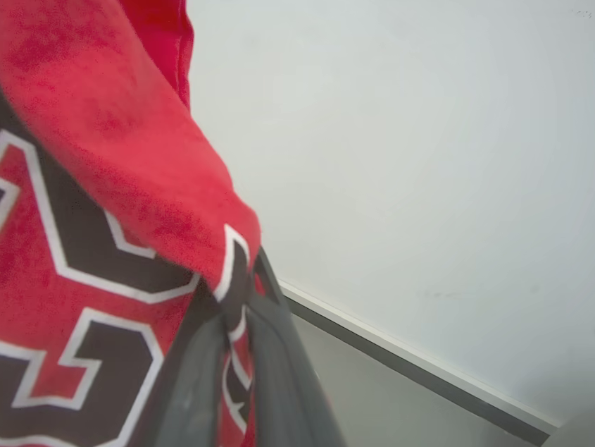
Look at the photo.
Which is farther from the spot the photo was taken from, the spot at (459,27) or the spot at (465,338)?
the spot at (465,338)

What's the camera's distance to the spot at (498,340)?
Depth: 560 mm.

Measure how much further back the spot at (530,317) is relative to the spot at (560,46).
Looks like 110 mm.

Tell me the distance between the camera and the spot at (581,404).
The spot at (581,404) sits about 525 mm away.

